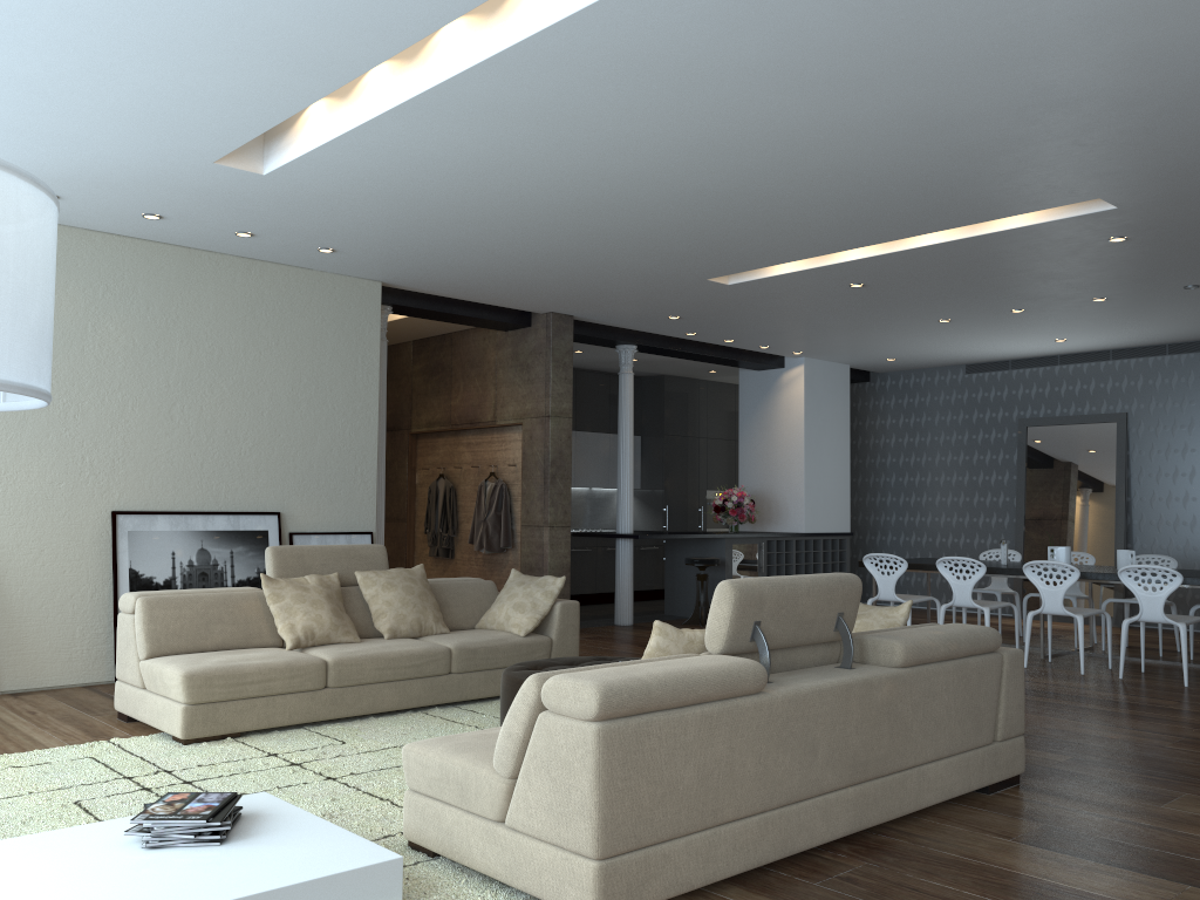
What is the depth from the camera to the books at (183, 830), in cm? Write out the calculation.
Edges: (125, 834), (241, 814)
Actual size across the view ~ 36.0 cm
Size in pixels = sqrt((241 - 125)**2 + (834 - 814)**2) = 118 px
Focal length ~ 1040 px
Depth = focal length * actual size / size in pixels = 1040 * 36.0 / 118 = 317.3 cm
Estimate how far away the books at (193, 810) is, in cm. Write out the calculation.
Edges: (132, 821), (240, 795)
Actual size across the view ~ 33.8 cm
Size in pixels = sqrt((240 - 132)**2 + (821 - 795)**2) = 111 px
Depth = focal length * actual size / size in pixels = 1040 * 33.8 / 111 = 316.7 cm
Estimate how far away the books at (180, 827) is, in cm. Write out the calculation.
Edges: (132, 828), (239, 806)
Actual size across the view ~ 33.4 cm
Size in pixels = sqrt((239 - 132)**2 + (828 - 806)**2) = 109 px
Depth = focal length * actual size / size in pixels = 1040 * 33.4 / 109 = 318.7 cm
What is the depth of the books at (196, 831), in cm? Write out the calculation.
Edges: (141, 837), (238, 818)
Actual size across the view ~ 30.2 cm
Size in pixels = sqrt((238 - 141)**2 + (837 - 818)**2) = 99 px
Depth = focal length * actual size / size in pixels = 1040 * 30.2 / 99 = 317.3 cm
